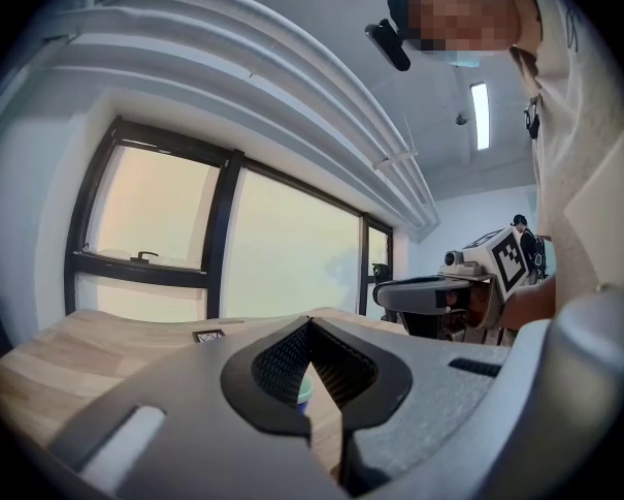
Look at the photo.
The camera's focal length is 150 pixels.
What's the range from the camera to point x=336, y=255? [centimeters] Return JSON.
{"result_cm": 172.1}
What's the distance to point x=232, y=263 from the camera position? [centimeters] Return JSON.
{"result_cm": 101.7}
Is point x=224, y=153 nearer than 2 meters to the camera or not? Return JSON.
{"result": true}
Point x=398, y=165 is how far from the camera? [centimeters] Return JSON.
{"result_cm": 131.2}
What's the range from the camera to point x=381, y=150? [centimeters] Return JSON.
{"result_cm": 111.6}
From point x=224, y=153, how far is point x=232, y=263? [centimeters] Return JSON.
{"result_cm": 78.6}
